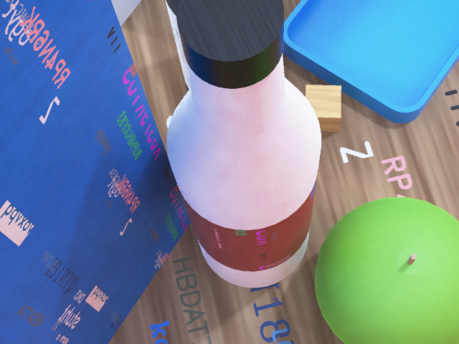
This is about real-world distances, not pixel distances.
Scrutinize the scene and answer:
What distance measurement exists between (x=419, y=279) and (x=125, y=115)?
0.154 metres

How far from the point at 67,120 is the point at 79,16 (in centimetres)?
3.8

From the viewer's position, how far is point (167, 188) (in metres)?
0.371

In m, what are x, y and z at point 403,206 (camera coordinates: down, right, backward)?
(0.016, 0.081, -0.372)

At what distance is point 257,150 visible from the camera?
10.72 inches

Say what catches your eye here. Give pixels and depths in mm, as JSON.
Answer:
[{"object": "bottle", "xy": [243, 142], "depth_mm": 268}]

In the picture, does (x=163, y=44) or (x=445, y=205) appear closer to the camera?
(x=445, y=205)

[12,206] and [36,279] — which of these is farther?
[36,279]

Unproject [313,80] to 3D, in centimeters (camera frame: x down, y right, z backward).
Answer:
(-5.4, 4.9, -46.8)

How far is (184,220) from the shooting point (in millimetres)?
427

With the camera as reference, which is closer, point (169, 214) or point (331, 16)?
point (169, 214)

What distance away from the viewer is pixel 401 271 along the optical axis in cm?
35.2

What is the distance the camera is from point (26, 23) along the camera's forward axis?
0.197m

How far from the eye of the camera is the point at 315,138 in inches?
11.82

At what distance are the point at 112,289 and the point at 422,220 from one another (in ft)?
0.486

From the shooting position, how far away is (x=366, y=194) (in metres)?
0.442

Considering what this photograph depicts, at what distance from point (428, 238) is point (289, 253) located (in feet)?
0.216

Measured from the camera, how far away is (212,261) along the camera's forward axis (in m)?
0.404
